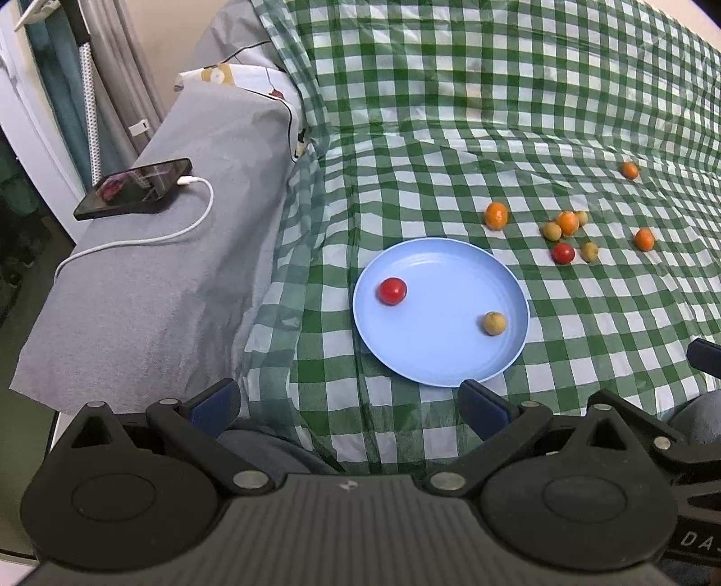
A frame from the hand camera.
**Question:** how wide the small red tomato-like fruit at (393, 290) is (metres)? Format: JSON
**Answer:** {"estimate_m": 0.035}

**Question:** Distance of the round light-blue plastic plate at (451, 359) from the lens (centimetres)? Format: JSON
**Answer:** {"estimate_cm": 33.2}

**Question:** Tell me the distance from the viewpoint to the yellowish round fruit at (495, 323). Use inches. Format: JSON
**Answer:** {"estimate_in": 13.2}

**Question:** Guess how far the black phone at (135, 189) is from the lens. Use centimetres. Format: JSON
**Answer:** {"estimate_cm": 28.5}

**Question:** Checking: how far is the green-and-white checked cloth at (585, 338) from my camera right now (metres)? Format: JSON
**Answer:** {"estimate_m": 0.327}

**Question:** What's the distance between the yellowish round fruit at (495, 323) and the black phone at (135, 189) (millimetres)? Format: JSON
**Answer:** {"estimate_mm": 409}

